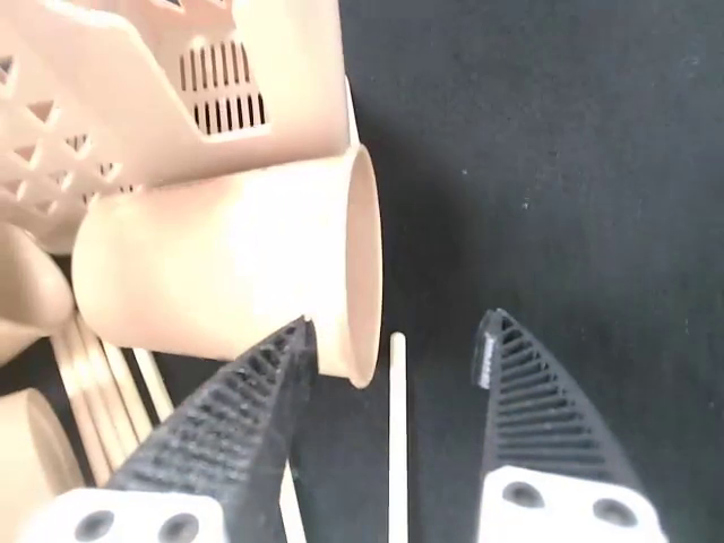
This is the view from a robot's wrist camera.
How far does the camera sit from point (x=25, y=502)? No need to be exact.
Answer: about 14 cm
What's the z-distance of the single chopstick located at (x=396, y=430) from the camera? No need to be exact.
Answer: about 18 cm
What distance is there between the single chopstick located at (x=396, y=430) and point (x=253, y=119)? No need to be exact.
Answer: about 13 cm
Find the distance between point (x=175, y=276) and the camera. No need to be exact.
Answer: about 15 cm
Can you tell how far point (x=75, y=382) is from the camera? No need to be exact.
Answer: about 19 cm
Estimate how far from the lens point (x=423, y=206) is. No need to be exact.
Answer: about 21 cm
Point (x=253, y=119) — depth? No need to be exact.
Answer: about 21 cm
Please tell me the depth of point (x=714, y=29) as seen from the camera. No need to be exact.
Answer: about 22 cm
